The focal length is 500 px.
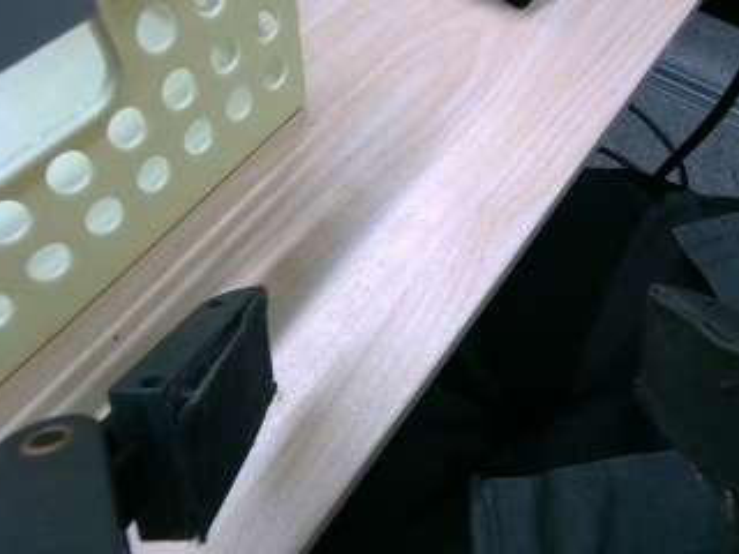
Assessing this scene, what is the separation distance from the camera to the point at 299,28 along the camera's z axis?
0.145 meters

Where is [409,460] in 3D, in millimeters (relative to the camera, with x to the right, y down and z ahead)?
(18, 80, 218)

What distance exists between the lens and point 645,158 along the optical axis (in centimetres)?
108.2

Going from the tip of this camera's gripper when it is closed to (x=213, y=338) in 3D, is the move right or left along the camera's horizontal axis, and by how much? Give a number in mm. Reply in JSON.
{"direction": "left", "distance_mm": 44}

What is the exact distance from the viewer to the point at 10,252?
4.17 inches

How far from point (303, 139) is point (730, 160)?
127.6cm

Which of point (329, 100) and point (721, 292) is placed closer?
point (329, 100)

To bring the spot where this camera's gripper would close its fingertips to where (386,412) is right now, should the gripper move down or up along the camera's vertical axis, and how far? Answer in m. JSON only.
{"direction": "down", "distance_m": 0.025}

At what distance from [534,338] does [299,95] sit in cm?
18.1

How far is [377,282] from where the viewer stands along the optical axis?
0.449 feet

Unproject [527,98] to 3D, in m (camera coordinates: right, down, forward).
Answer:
(0.055, -0.062, 0.170)

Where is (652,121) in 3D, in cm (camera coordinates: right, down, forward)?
(67.6, -37.3, 113.5)

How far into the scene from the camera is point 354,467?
0.375 feet

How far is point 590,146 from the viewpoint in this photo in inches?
6.26

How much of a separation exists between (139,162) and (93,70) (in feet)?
0.261

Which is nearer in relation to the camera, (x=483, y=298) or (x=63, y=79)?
(x=483, y=298)

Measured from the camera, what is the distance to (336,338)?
129 millimetres

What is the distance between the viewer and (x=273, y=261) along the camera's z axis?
14.1 centimetres

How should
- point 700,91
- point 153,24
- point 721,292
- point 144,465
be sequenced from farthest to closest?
1. point 700,91
2. point 721,292
3. point 153,24
4. point 144,465

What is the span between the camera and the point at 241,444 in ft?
0.279

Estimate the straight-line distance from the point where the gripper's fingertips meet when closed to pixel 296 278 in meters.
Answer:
0.048

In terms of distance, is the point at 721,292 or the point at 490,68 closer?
the point at 490,68

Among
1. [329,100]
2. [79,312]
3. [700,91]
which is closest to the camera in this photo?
[79,312]

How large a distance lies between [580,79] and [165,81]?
0.138 m

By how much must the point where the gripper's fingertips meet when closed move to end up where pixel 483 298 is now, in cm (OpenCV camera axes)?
(1.1, -0.2, 2.2)

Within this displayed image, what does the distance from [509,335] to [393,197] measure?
156 mm

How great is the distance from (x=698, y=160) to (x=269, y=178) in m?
1.241
